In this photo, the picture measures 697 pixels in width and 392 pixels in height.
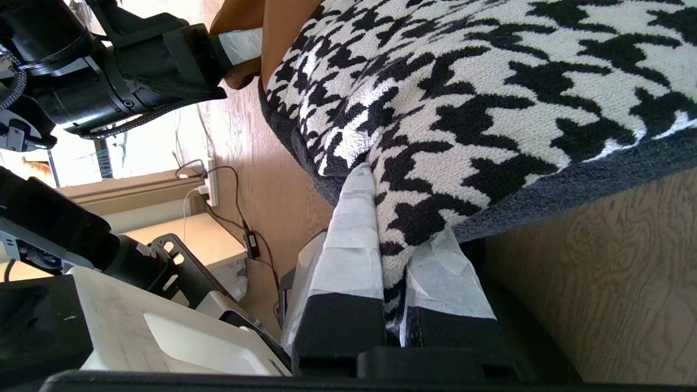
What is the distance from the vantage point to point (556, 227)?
54.5 centimetres

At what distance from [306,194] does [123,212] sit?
819 mm

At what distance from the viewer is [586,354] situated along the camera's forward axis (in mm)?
552

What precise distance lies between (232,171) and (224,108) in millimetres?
229

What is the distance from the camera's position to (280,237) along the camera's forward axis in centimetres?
112.0

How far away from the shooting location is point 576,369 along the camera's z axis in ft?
1.857

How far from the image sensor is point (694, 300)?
44.2 cm

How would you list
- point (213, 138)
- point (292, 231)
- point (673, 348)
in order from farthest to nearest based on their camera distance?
point (213, 138) → point (292, 231) → point (673, 348)

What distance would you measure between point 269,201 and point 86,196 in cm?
67.3

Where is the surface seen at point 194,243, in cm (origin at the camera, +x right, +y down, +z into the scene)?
(-57.7, 17.2, 131.8)

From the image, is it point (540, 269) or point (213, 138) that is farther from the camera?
point (213, 138)

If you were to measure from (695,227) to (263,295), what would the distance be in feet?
3.820

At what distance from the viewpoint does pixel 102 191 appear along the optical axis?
1.250 meters

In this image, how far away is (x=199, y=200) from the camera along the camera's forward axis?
1.523m

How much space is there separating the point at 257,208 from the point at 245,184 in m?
0.110

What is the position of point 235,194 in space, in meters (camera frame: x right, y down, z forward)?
(-0.417, -0.012, 1.301)

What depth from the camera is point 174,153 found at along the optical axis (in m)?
1.711

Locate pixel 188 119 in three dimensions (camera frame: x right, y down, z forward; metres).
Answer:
(-0.689, -0.336, 1.513)

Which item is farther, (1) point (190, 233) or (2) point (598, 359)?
(1) point (190, 233)

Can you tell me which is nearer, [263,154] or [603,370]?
[603,370]

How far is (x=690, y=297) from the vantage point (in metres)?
0.444

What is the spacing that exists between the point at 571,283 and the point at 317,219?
0.607m

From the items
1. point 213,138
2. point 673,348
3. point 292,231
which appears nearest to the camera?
point 673,348
